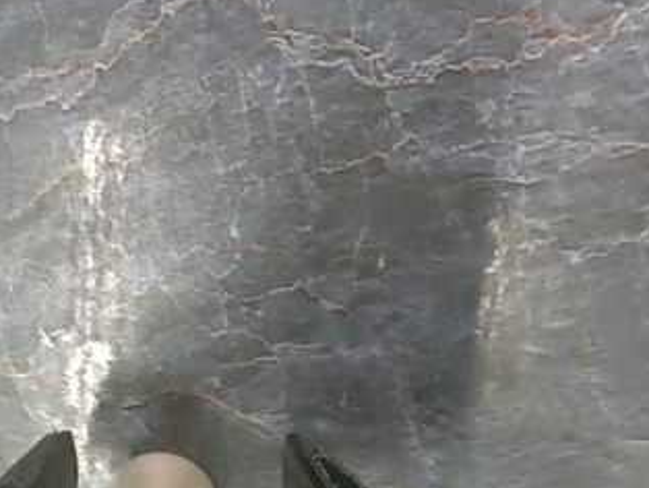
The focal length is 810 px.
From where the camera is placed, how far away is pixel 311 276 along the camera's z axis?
14.5cm

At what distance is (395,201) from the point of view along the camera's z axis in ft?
0.47

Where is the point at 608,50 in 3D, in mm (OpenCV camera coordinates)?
(43, -29, 137)

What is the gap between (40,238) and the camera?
14.6 centimetres

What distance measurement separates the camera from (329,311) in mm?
146

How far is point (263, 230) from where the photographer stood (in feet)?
0.47

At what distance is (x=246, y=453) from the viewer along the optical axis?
0.15 m

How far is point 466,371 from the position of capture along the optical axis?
0.15 m

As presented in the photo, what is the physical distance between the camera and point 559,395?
14.6 cm

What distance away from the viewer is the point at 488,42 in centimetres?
13.8

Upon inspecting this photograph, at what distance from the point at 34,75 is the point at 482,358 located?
3.69 inches

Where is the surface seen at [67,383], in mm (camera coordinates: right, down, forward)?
(-50, 27, 150)

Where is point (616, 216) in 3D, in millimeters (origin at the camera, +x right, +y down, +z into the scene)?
(46, -4, 141)

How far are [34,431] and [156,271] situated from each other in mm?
42

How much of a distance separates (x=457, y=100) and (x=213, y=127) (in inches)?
1.59

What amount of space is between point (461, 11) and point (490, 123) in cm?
1.8

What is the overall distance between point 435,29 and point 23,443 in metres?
0.11

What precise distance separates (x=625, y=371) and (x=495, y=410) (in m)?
0.02
